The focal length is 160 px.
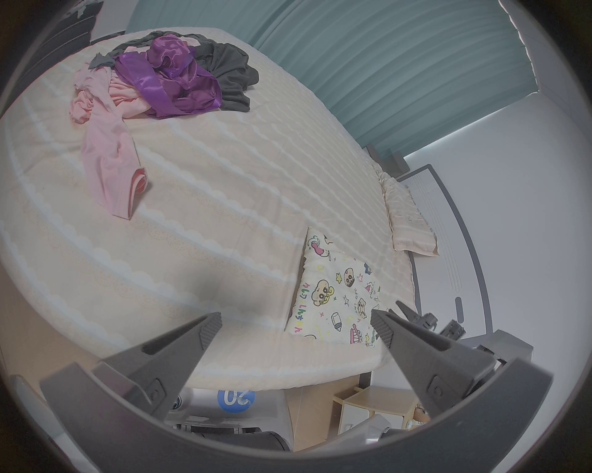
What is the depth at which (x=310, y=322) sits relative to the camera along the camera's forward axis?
23.9 centimetres

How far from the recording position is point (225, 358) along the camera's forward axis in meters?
0.162

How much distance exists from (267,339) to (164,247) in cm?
18.8

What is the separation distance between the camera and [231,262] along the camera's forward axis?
21.3 cm

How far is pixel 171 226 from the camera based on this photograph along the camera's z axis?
173 millimetres

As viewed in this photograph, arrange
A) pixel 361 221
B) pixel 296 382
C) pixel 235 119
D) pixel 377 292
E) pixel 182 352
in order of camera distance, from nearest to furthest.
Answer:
1. pixel 182 352
2. pixel 296 382
3. pixel 235 119
4. pixel 377 292
5. pixel 361 221

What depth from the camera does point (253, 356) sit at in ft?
0.608

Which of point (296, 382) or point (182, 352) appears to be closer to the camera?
point (182, 352)

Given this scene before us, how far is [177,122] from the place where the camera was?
203 mm

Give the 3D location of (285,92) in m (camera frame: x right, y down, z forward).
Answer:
(-0.047, -0.653, 0.568)

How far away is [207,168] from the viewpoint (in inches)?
9.06

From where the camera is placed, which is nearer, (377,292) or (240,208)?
(240,208)

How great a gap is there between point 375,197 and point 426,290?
26.91 inches

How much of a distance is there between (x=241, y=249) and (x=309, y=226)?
0.165 metres

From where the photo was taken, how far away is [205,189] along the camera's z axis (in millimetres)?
218

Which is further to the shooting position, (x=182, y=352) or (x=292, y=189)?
(x=292, y=189)

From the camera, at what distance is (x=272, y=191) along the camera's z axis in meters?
0.312

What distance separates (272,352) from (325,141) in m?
0.745

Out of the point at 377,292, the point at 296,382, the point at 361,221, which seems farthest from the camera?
the point at 361,221

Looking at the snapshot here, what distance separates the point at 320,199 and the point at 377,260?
337mm

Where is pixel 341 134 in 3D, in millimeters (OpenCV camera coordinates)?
(295, -657, 889)

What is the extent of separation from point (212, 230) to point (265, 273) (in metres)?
0.103

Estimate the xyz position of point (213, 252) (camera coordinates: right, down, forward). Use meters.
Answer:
(-0.111, 0.021, 0.201)
